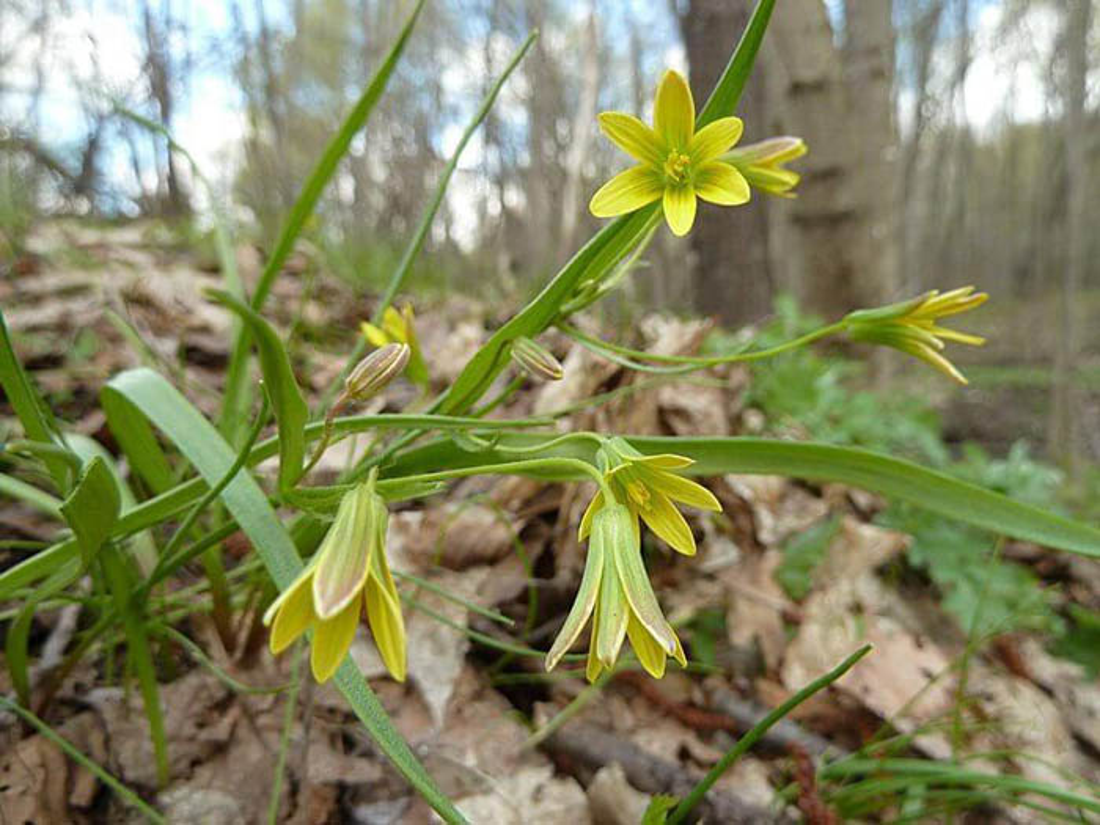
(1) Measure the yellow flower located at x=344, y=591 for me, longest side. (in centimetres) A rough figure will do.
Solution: 2
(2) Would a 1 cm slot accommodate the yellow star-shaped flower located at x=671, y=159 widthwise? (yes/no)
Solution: No.
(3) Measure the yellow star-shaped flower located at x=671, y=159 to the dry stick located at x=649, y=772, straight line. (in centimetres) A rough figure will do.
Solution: 11
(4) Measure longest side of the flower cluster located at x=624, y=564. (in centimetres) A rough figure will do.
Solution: 3
